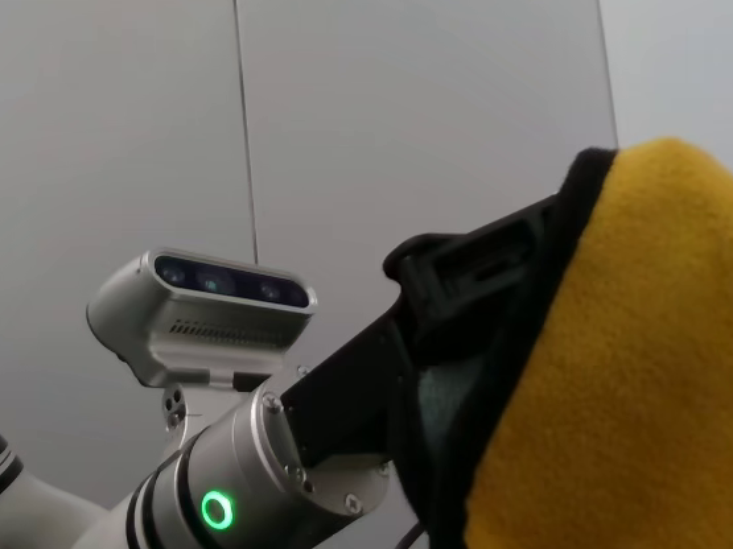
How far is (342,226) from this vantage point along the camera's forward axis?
67.6 cm

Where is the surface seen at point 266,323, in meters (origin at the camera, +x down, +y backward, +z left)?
(0.019, -0.315, 0.039)

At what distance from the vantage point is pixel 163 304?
0.281 m

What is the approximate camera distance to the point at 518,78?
0.769m

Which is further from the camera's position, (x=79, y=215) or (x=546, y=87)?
(x=546, y=87)

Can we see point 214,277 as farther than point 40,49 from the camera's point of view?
No

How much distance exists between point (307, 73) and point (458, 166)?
161 mm

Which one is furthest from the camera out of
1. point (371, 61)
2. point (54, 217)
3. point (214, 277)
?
point (371, 61)

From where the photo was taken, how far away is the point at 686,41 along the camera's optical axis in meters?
0.726

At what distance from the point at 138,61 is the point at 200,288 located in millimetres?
401

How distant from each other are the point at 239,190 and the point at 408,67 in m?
0.200

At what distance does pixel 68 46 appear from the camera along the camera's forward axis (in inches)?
24.10

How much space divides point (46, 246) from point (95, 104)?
0.375 ft

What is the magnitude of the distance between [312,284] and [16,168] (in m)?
0.236

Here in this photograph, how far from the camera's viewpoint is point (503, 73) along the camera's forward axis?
763 millimetres

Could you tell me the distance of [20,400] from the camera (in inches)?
22.26

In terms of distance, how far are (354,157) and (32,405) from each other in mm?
318

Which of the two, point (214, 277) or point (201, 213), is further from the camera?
point (201, 213)

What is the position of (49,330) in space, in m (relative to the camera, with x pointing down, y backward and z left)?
(0.040, -0.580, 0.226)

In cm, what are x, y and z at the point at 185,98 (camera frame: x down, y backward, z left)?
(-14.1, -64.0, 14.4)

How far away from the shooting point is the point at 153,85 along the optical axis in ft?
2.073

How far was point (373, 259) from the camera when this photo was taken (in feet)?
2.237

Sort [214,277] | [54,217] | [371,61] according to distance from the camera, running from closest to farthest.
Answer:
[214,277]
[54,217]
[371,61]
